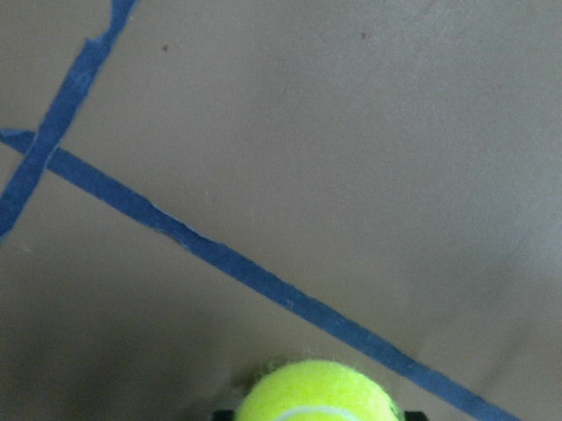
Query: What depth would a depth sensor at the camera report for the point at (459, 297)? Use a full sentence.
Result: The range from the camera to the point at (459, 297) is 167 mm.
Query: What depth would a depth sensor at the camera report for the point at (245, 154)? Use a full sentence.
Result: The range from the camera to the point at (245, 154) is 156 mm.
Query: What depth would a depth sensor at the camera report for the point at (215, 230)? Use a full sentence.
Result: The range from the camera to the point at (215, 230) is 160 mm.
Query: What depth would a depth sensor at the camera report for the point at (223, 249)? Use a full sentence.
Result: The range from the camera to the point at (223, 249) is 161 mm.
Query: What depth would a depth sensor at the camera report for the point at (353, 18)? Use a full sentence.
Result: The range from the camera to the point at (353, 18) is 151 mm.
